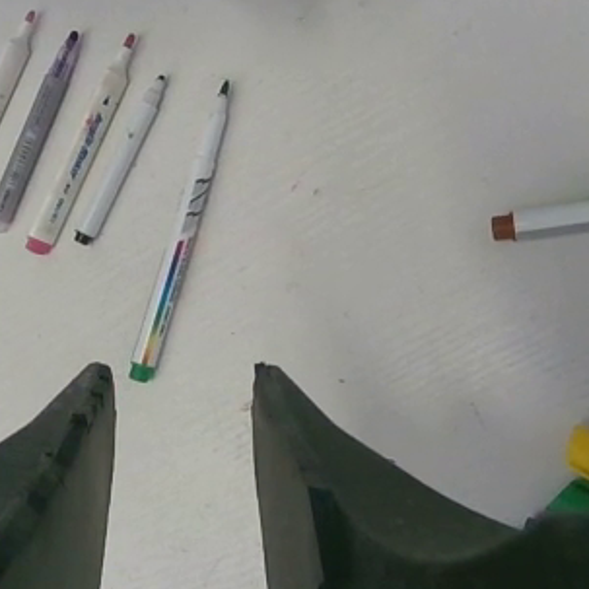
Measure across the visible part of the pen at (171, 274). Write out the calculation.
Physical size ≈ 13.6 cm
Endpoints: (138, 381), (231, 84)
Size in pixels = √((231 - 138)² + (381 - 84)²) = 311 px
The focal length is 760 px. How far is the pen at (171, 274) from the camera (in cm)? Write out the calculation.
Distance = focal length · physical size / size in pixels = 760 · 13.6 / 311 = 33.2 cm
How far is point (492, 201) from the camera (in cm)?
27.8
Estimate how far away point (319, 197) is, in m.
0.308
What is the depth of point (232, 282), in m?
0.320
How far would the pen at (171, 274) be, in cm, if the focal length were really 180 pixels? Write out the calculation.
Distance = focal length · physical size / size in pixels = 180 · 13.6 / 311 = 7.9 cm
